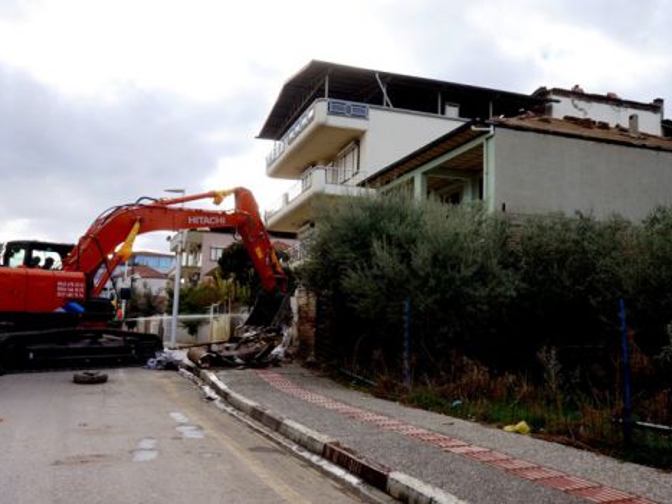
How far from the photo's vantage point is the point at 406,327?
1114 centimetres

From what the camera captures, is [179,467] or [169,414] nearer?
[179,467]

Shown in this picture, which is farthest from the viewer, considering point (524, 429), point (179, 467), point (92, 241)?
point (92, 241)

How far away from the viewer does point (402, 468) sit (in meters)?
5.86

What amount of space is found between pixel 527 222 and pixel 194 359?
26.7ft

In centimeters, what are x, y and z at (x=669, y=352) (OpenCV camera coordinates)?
(405, 121, 809)

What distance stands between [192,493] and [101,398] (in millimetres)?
6282

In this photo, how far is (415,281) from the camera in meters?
11.5

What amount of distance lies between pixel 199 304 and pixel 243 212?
20087 millimetres

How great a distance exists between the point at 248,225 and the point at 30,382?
7104mm

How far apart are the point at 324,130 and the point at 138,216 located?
1362 centimetres

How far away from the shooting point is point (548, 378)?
953 centimetres

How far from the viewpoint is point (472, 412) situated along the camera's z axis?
9.00 meters

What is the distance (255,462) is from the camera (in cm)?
652

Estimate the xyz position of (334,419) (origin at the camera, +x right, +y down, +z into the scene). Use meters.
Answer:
(-0.02, 2.15, 8.57)

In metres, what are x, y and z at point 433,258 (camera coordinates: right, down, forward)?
(1.70, 0.11, 11.62)

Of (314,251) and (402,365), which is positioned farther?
(314,251)

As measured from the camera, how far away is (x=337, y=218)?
13867 mm

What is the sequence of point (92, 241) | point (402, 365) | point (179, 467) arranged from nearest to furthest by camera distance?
point (179, 467), point (402, 365), point (92, 241)

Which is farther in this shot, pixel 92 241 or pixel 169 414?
pixel 92 241

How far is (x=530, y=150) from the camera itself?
17276 mm

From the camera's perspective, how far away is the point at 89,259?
1657 cm

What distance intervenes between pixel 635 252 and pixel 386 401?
442 cm
